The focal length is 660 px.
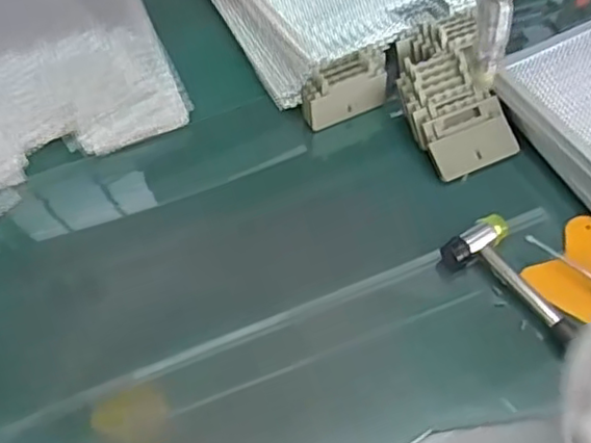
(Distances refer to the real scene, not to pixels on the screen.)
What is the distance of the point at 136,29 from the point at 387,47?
0.873 ft

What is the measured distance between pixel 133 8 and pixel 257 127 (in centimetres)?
19.1

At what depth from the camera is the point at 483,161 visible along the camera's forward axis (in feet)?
2.12

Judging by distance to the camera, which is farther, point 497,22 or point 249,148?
point 249,148

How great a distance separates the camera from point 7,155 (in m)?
0.65

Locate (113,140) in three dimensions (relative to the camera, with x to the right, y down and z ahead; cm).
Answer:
(-18.4, -8.1, 67.2)

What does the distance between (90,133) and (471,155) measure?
0.38 meters

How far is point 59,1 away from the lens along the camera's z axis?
729 millimetres

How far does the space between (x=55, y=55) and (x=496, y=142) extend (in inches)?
17.80

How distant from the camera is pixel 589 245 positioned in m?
0.59

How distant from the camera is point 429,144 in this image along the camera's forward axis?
2.110 feet

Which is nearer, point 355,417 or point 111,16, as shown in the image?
point 355,417

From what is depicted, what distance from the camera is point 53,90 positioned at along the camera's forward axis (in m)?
0.67

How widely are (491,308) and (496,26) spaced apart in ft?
1.17

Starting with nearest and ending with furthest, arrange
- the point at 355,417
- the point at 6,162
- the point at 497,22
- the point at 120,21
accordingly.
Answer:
the point at 497,22, the point at 355,417, the point at 6,162, the point at 120,21

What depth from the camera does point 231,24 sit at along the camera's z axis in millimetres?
771

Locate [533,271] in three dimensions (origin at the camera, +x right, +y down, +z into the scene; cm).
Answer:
(21.3, 4.6, 59.0)

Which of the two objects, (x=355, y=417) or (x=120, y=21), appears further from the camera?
(x=120, y=21)

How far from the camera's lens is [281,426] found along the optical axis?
1.766ft

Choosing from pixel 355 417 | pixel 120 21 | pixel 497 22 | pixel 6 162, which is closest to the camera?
pixel 497 22

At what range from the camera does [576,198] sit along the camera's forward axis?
0.62 m

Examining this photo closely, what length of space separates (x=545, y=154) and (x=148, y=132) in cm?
39.2

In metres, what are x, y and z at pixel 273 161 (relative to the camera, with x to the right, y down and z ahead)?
(-0.025, -0.066, 0.734)
